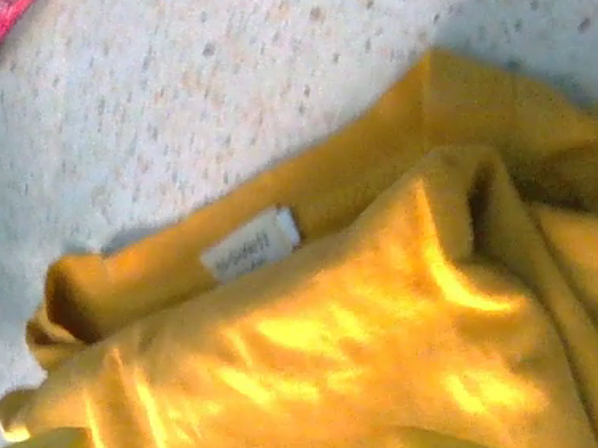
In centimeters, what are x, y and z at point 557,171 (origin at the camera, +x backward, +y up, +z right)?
(-13.6, 1.1, 5.3)

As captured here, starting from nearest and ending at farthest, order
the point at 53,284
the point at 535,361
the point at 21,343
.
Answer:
1. the point at 535,361
2. the point at 53,284
3. the point at 21,343

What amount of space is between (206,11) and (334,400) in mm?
119

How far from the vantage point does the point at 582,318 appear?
0.129 meters

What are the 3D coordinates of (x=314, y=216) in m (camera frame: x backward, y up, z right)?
(-0.178, 0.002, 0.004)

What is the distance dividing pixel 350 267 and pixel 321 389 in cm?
3.6

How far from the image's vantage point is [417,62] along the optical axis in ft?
0.509

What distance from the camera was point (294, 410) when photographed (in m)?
0.163

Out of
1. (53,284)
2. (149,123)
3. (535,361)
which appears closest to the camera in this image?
(535,361)

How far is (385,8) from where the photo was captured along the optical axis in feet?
0.515

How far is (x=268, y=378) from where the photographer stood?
0.534 ft

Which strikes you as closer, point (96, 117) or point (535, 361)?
point (535, 361)

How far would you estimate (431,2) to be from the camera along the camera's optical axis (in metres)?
0.150

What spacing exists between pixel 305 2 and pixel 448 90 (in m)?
0.049

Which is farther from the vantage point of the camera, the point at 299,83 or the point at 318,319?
the point at 299,83

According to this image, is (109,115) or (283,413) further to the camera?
(109,115)

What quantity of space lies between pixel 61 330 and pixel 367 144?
0.152 m

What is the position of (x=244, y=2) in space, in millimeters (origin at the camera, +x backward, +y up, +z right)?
(-180, 64, -16)

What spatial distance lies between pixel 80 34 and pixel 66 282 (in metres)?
0.099

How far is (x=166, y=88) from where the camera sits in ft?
0.670

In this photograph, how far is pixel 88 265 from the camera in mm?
245

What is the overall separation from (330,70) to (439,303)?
70 mm

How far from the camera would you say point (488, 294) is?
0.128 m
